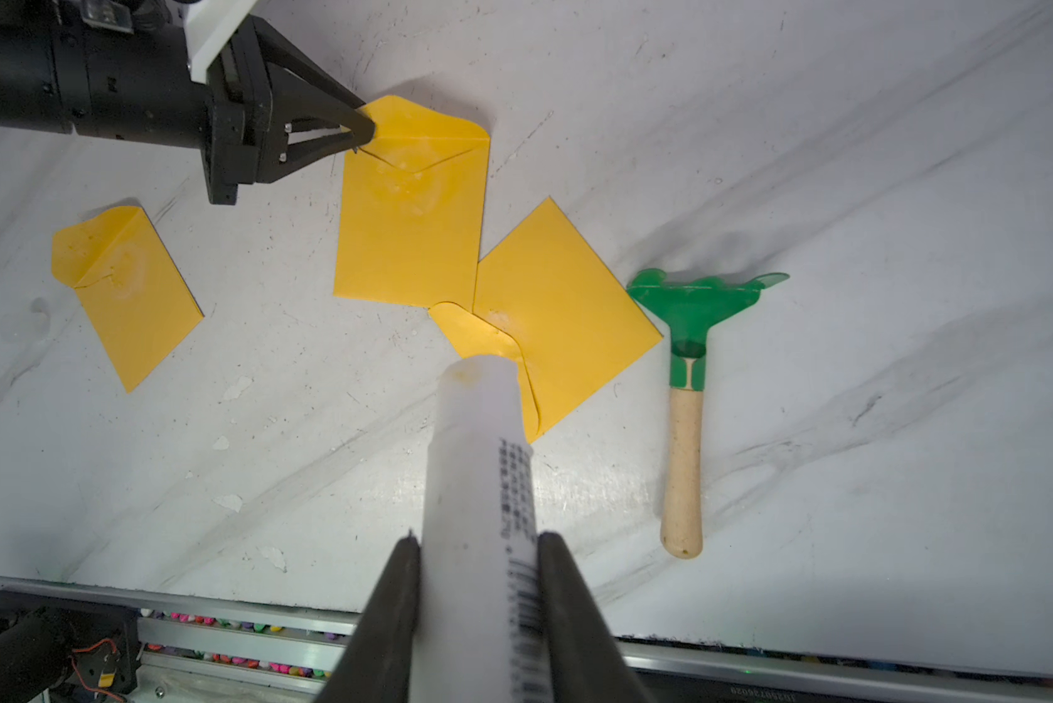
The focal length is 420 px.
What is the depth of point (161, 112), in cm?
21.3
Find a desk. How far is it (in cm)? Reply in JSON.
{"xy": [857, 144], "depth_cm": 23.0}
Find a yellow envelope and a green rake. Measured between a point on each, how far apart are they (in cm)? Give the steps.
Yellow envelope: pixel (565, 301), depth ≈ 27.5 cm
Green rake: pixel (688, 316), depth ≈ 25.2 cm
Difference in the image plane ≈ 6.9 cm
Depth difference = 27.5 − 25.2 = 2.3 cm
Straight-line distance = √(difference in the image plane² + depth difference²) = √(6.9² + 2.3²) = 7.3 cm
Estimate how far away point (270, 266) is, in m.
0.335
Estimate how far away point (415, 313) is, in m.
0.304
